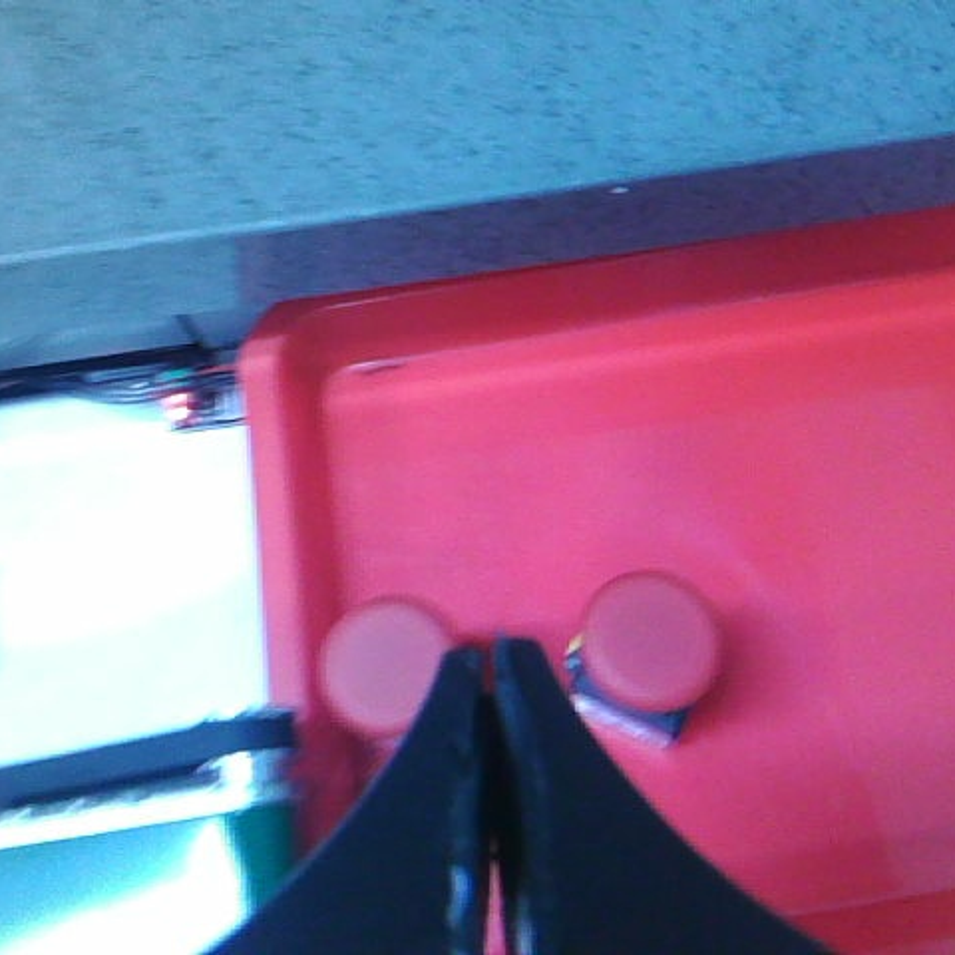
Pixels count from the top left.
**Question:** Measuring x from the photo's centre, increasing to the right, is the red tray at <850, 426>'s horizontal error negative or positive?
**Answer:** Positive

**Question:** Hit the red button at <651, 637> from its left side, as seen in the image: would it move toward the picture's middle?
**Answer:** No

